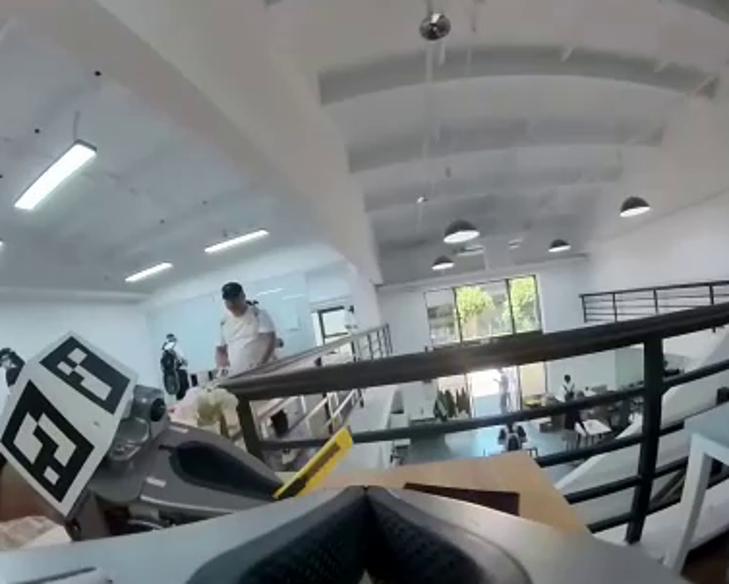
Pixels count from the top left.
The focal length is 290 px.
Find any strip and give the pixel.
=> (316,463)
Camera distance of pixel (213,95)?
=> 1.13 meters
